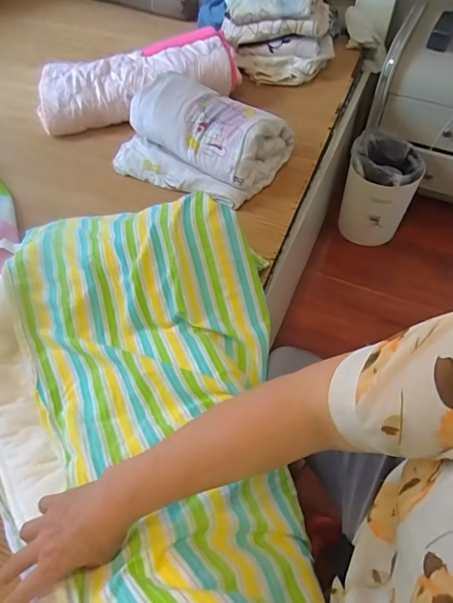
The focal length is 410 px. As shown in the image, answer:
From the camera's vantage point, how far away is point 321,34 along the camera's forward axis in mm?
1200

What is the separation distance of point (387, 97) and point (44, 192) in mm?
1028

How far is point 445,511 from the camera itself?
0.814 feet

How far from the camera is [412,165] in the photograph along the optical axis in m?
1.315

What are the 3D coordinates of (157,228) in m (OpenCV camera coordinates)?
(-0.119, -0.124, 0.714)

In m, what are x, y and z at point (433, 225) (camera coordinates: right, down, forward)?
(0.704, -0.257, 1.418)

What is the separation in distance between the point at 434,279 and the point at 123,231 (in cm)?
107.5

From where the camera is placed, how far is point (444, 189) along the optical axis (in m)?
1.377

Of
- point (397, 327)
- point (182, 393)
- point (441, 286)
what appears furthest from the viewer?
point (441, 286)

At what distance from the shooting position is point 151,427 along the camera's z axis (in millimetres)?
554

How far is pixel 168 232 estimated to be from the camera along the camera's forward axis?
0.709 metres

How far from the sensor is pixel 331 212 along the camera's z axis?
1.336m

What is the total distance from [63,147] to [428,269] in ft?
3.862

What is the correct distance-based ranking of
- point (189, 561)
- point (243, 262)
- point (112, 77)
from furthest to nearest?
point (112, 77) → point (243, 262) → point (189, 561)

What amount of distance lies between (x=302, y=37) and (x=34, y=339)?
1.084 m

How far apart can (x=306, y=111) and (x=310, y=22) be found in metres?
0.264

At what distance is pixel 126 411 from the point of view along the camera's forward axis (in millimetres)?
601

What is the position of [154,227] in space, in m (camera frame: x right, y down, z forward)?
(-0.125, -0.126, 0.716)

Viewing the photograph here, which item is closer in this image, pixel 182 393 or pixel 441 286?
pixel 182 393

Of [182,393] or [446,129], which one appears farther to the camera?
[446,129]

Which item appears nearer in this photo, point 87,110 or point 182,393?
point 182,393

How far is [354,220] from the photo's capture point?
131.9 cm

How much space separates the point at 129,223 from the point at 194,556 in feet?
1.865
